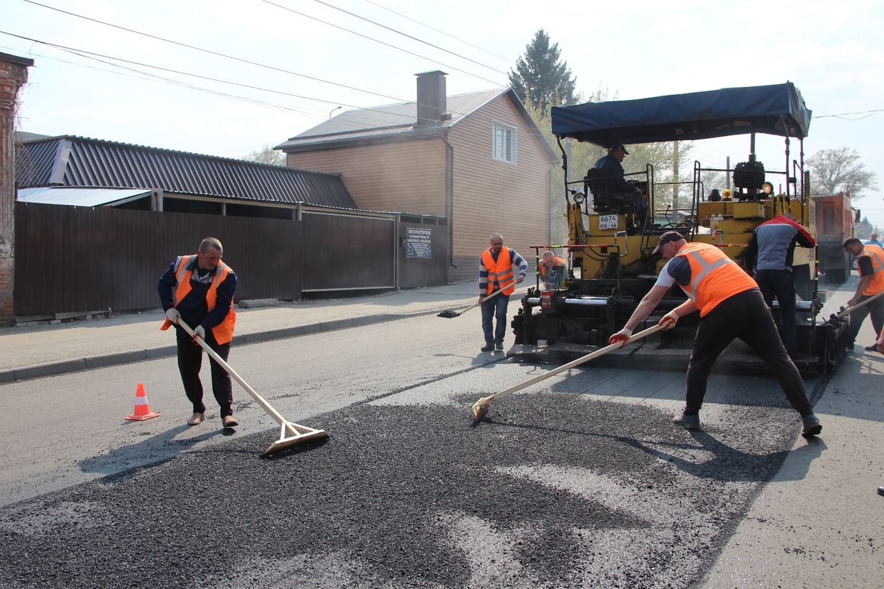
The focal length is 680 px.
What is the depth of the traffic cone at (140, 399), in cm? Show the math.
Endpoints: (141, 382), (141, 420)
Real size ~ 32.5 cm
Size in the image = 420 - 382 = 38 px
Depth = focal length * real size / size in the image = 680 * 32.5 / 38 = 581.6 cm
